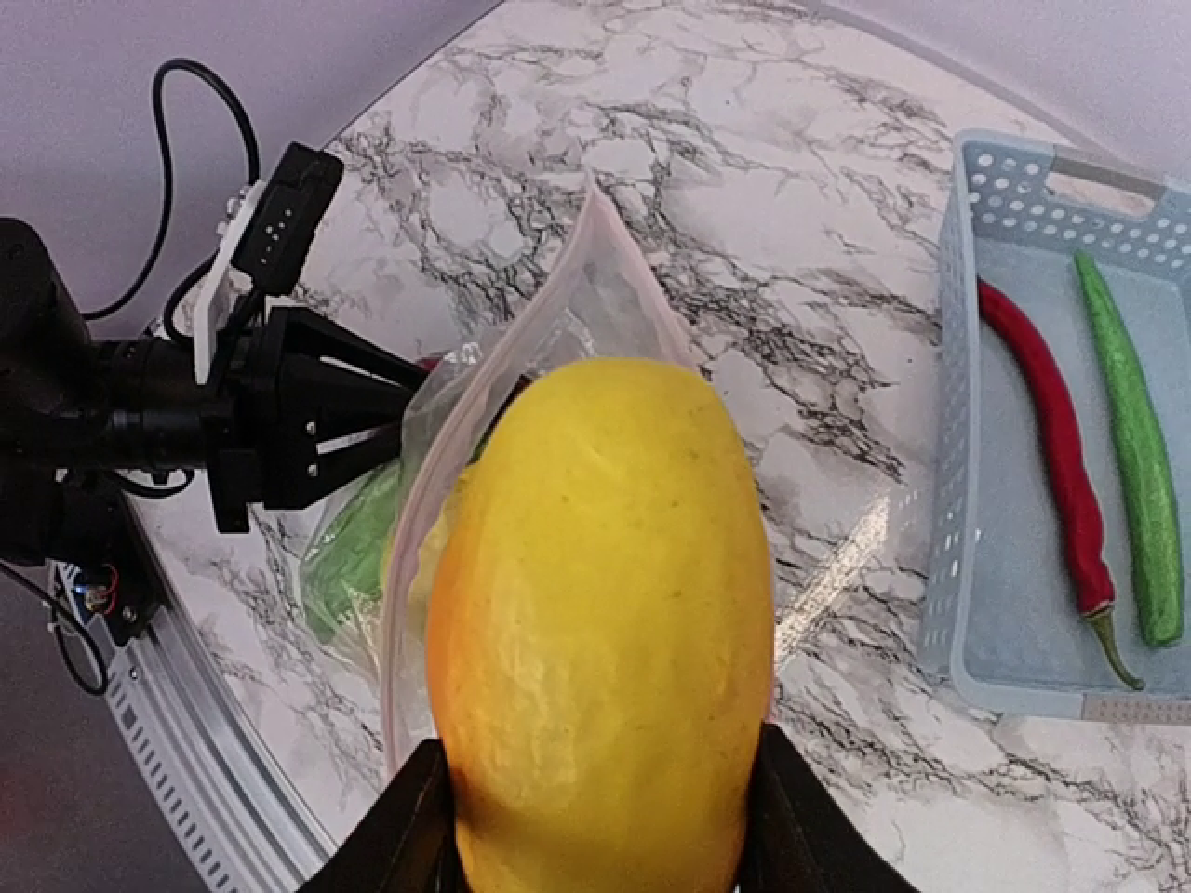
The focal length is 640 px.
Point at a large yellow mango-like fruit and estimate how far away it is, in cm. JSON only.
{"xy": [602, 631], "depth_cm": 7.3}
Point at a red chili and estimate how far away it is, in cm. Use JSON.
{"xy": [1082, 519], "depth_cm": 26.3}
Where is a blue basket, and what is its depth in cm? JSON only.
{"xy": [1007, 637], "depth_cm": 27.1}
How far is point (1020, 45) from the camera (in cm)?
35.2
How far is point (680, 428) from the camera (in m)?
0.085
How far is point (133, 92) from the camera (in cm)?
41.3
